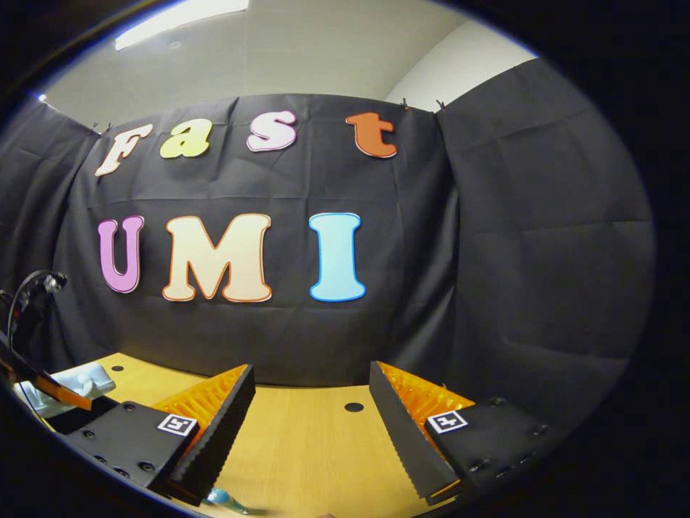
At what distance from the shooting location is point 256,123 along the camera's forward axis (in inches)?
29.48

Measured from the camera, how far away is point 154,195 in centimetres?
60.4

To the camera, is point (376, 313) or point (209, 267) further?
point (376, 313)

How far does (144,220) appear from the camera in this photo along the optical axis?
0.578 m

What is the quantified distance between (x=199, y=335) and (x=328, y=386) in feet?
1.585

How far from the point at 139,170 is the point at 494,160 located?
141.0 cm

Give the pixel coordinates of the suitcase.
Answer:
[85,379]

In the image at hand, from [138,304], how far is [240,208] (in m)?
0.543

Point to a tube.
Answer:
(223, 498)

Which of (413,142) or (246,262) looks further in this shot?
(413,142)

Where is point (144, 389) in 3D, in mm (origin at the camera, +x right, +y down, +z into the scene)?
(-628, 486, 403)

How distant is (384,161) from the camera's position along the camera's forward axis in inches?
32.35

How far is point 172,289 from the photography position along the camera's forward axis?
583 millimetres

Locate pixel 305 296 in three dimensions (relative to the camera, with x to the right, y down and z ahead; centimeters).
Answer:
(-11.8, 13.1, 68.7)

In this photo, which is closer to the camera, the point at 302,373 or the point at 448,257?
the point at 302,373

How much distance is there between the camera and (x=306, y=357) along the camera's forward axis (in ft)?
2.188

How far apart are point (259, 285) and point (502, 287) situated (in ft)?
2.575

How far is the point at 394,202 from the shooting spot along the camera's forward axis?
0.798 meters

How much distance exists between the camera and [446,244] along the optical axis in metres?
0.829
